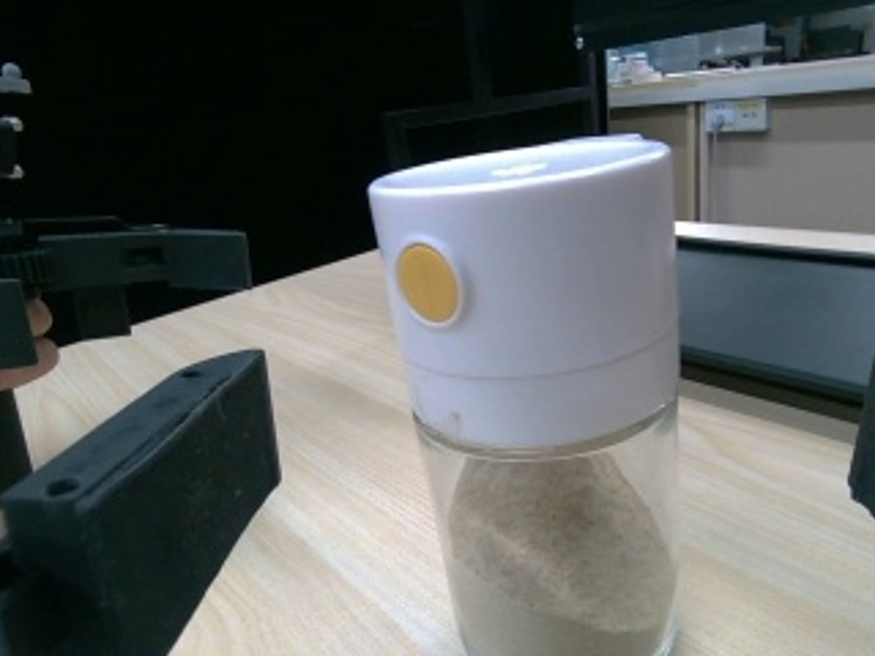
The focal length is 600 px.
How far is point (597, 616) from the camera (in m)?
0.129
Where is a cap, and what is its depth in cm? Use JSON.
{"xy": [427, 285], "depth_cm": 10.5}
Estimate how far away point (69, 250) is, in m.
0.237
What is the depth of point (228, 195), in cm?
128.8
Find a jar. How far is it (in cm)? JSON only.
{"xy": [542, 411], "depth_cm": 10.9}
